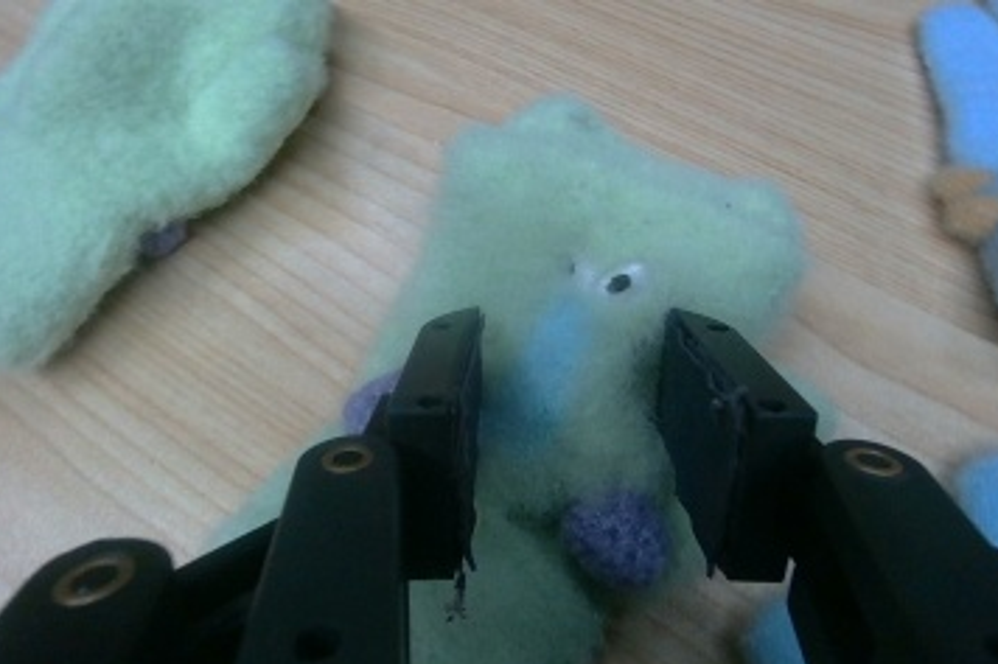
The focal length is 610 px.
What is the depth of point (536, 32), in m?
0.165
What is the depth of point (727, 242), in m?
0.093
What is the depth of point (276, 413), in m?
0.119
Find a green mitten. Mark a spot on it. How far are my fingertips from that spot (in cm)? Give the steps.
Where the fingertips would meet: pixel (560, 371), depth: about 11.2 cm
Green mitten: pixel (152, 96), depth: about 12.8 cm
Forward = object depth - fingertip depth = 12.8 - 11.2 = 1.6 cm
Right of the fingertips: about -8.5 cm
Down from the fingertips: about -5.7 cm
Total distance = sqrt(forward^2 + right^2 + down^2) = sqrt(1.6^2 + (-8.5)^2 + (-5.7)^2) = 10.4 cm
